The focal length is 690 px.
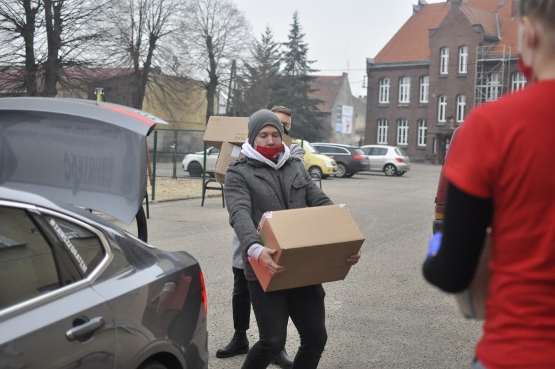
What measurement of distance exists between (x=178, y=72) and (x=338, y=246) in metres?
44.3

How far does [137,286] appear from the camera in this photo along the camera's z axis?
3115 mm

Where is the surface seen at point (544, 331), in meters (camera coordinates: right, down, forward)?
(0.61, 0.33, 1.57)

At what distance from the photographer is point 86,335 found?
2.70 meters

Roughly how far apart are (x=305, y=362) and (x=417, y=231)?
915 cm

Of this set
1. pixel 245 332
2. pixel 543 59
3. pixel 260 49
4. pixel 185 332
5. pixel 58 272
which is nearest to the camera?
pixel 543 59

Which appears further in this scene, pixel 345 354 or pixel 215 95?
pixel 215 95

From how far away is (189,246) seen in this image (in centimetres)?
1023

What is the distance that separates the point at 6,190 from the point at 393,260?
285 inches

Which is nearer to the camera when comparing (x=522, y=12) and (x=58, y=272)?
(x=522, y=12)

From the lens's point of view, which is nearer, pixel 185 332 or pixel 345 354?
pixel 185 332

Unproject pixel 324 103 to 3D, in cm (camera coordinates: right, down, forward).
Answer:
(445, -775, 6581)

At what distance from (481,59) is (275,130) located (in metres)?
59.3

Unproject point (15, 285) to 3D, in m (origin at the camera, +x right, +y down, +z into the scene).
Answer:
(-1.04, 0.40, 2.72)

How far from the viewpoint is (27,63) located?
78.4 feet

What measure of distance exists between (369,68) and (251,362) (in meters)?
67.0

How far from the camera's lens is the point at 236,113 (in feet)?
177

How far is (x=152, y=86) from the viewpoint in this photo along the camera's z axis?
152 feet

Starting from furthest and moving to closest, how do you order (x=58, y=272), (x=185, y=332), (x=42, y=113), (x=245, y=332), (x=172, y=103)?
(x=172, y=103)
(x=245, y=332)
(x=42, y=113)
(x=185, y=332)
(x=58, y=272)

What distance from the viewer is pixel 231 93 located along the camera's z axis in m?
53.4

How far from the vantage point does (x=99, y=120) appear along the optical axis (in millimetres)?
4180

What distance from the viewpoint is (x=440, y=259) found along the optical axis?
172 cm

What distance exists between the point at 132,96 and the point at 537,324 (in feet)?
150
